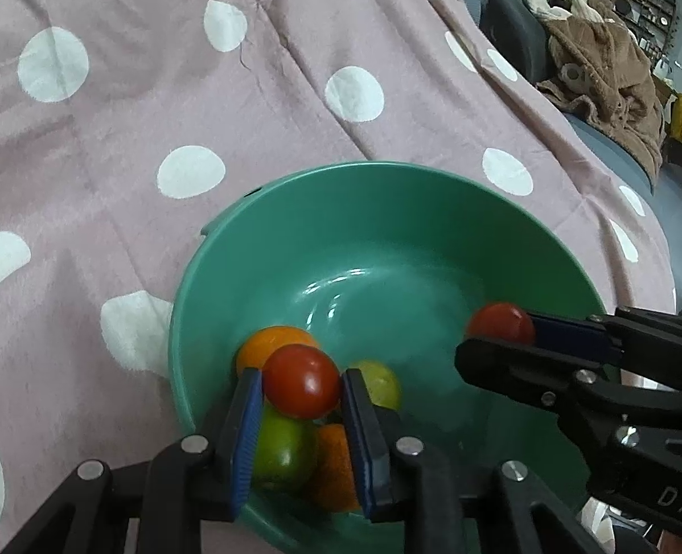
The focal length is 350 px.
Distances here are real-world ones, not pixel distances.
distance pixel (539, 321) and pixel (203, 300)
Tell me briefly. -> As the crow flies, pixel (539, 321) to pixel (203, 300) is 140 mm.
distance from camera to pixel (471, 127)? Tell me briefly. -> Measured from the camera, pixel (471, 127) is 368 mm away.
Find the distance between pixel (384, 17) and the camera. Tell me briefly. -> The range from the camera to pixel (384, 17) is 338 mm.
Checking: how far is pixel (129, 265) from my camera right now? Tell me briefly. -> From the lens, pixel (129, 265) is about 209 mm away.
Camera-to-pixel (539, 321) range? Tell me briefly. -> In camera coordinates, pixel (539, 321) has a depth of 125 mm.
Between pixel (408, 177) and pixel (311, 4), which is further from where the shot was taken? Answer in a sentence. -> Between pixel (408, 177) and pixel (311, 4), the one that lies farther from the camera is pixel (311, 4).
